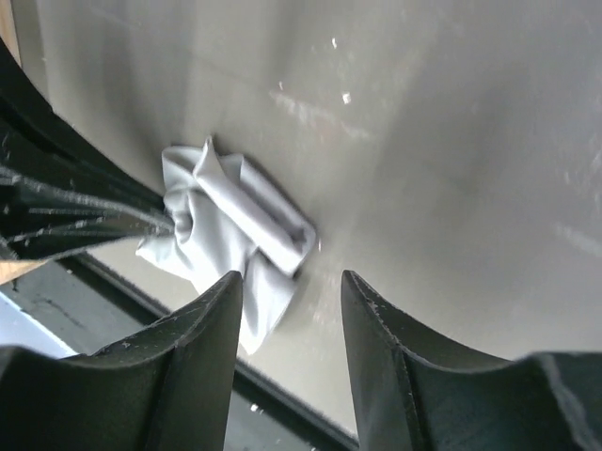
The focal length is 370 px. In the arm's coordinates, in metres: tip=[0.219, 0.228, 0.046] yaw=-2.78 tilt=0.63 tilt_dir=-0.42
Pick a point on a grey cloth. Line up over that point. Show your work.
Grey cloth: pixel (237, 225)
Going straight down, the gripper lands at: (329, 239)
Offset right in the image: about -0.046 m
Offset up in the image: about 0.002 m
Image right, in the arm's axes = (cos(yaw), sin(yaw)) = (cos(-2.78), sin(-2.78)) = (-0.935, -0.354)
Image up, in the arm's axes = (-sin(yaw), cos(yaw)) = (0.354, -0.935)
Move = offset right * image right + offset up * image up = -0.046 * (-0.935, -0.354) + 0.002 * (0.354, -0.935) = (0.044, 0.014) m
Goal = tip + move = (0.219, 0.228) + (0.044, 0.014) = (0.263, 0.242) m
Length of the move = sqrt(0.044^2 + 0.014^2) = 0.046 m
Lined up before the move (within 0.02 m)? 0.046 >= 0.02, so no
